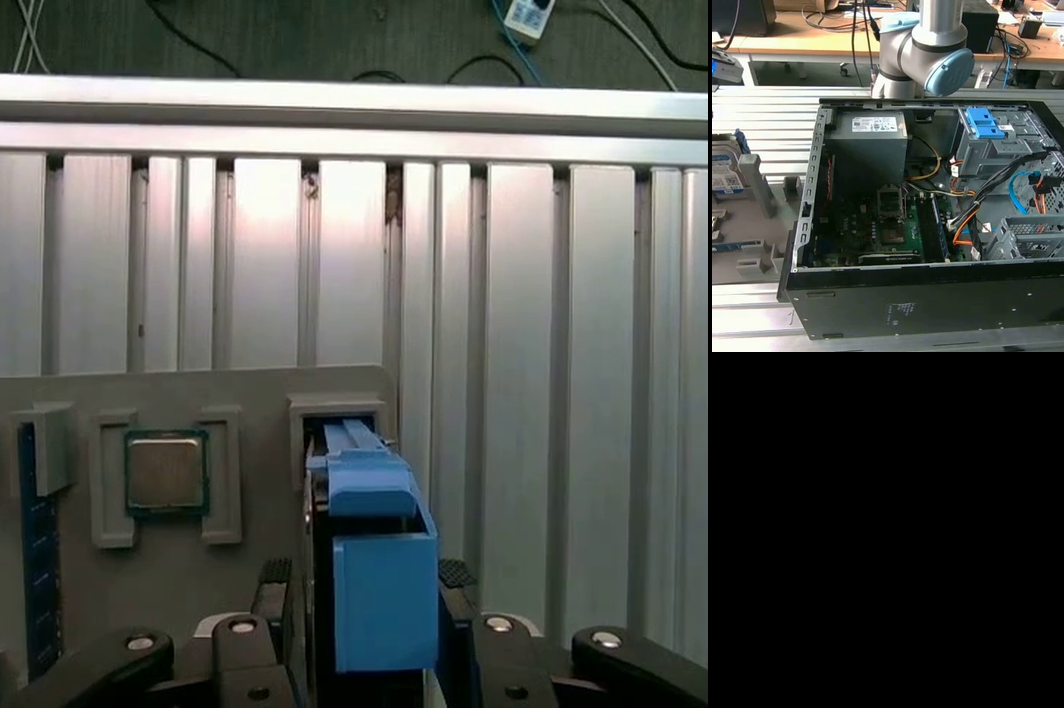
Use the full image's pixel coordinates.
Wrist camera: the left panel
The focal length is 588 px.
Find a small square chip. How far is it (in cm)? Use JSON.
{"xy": [167, 472], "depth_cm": 25.1}
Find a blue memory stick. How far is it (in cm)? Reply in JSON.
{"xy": [37, 547], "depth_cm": 24.4}
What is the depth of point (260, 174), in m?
0.28
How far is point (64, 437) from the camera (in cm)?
25.6
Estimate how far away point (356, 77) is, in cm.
111.3
